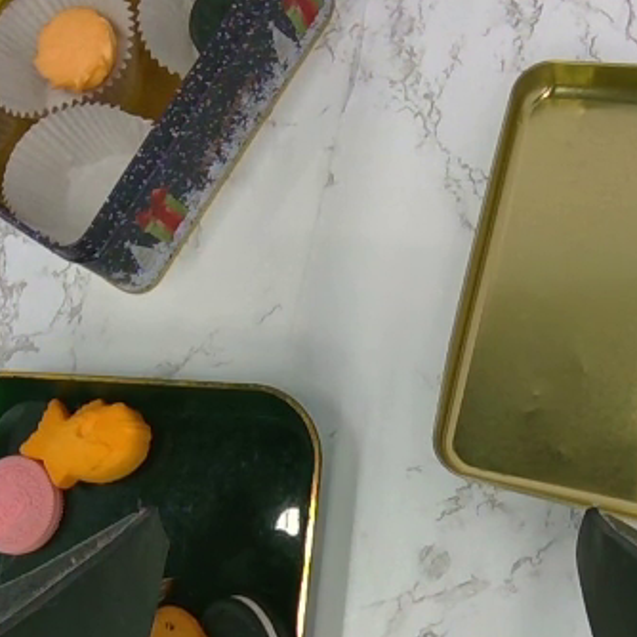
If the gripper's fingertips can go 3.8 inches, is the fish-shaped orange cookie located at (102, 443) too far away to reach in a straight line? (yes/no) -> Yes
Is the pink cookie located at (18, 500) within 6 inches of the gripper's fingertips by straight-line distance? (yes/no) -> No
